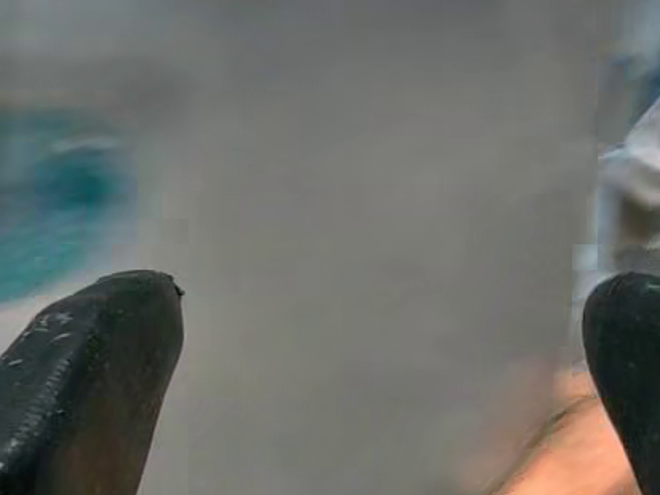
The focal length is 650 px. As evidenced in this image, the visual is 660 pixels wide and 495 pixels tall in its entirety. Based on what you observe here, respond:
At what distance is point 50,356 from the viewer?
0.231ft

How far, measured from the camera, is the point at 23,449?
0.196 ft

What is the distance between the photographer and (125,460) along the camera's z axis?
0.080 metres

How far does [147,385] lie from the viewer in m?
0.088

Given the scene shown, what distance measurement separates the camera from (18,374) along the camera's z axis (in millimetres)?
68

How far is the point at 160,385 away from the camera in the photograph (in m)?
0.095

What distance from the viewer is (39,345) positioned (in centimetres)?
7.3

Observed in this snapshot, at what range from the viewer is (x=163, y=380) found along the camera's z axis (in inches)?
3.86
